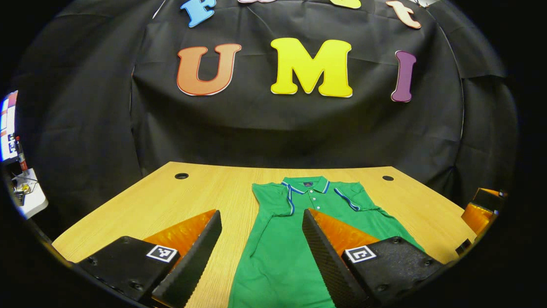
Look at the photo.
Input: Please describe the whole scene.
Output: A green polo shirt is laid out on a light wooden table, with two black and orange gripper fingers reaching in from the bottom. Behind the table hangs a dark cloth decorated with large colourful letters. The corners of the view are dark, as with a fisheye lens.
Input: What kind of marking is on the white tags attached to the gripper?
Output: Black-and-white square marker patterns
Input: Could you tell me how far apart the green polo shirt at x=288, y=258 and the black cloth wall at x=263, y=130 really are?
Output: Roughly 52.4 cm.
Input: Can you tell if the surface at x=351, y=199 is closer to the camera than the green polo shirt at x=288, y=258?
Output: Nope.
Input: how far away is the black cloth wall at x=263, y=130 from the camera in this shot
Output: Roughly 63.4 cm.
Input: Estimate how far the surface at x=322, y=242 lies from the wooden table at x=169, y=204 in the physical scene.
Output: Roughly 42.6 cm.
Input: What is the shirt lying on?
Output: A wooden table
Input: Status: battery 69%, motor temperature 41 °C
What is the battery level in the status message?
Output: The battery level is 69%.
